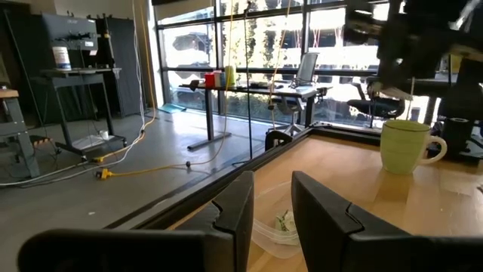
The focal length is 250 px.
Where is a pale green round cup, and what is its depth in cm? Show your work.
Pixel: (406, 138)
Edges: (413, 122), (413, 169)
Apparent span = 169 − 122 = 47 px
Actual span ≈ 10.2 cm
Distance = focal length × actual span ÷ apparent span = 250 × 10.2 ÷ 47 = 54.3 cm
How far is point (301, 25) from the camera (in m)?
3.180
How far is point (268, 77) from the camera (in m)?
3.584
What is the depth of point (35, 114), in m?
3.420
